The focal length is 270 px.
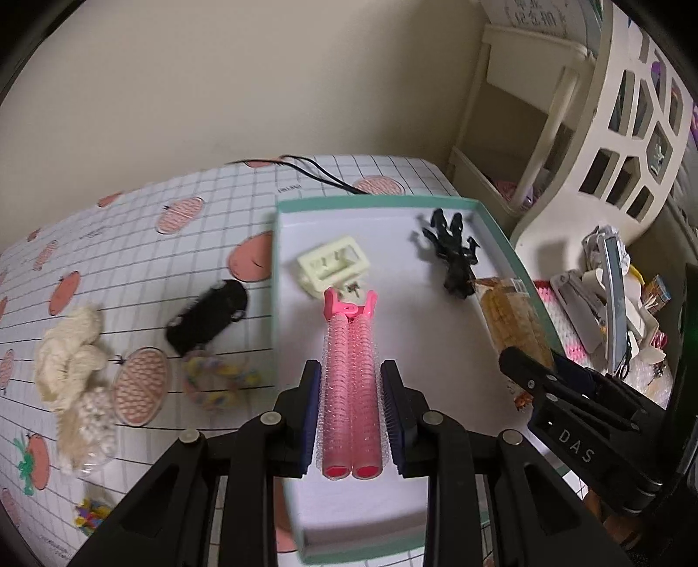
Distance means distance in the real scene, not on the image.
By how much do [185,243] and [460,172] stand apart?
0.465 meters

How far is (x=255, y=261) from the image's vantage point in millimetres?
240

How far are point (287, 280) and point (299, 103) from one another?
1.055 feet

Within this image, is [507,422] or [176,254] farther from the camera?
[176,254]

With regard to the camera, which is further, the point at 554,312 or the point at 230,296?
the point at 554,312

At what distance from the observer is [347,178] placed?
1.089 feet

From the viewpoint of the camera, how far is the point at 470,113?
359mm

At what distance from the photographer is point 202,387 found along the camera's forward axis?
0.150 metres

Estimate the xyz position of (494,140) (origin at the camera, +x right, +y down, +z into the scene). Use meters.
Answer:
(0.292, -0.319, 0.405)

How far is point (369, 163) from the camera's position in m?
0.359

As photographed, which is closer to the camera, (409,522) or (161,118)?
(409,522)

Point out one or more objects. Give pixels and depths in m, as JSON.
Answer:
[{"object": "packet", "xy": [514, 322], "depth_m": 0.158}, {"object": "grid-pattern tablecloth", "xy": [131, 227], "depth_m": 0.259}]

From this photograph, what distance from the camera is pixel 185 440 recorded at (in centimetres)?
6.0

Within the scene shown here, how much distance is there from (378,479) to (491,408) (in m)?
0.101

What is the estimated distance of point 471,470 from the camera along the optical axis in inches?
2.12

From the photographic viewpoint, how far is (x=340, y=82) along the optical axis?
32.1 cm

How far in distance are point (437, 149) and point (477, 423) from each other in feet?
1.570

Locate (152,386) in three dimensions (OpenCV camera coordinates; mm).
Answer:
(-155, 68, 163)
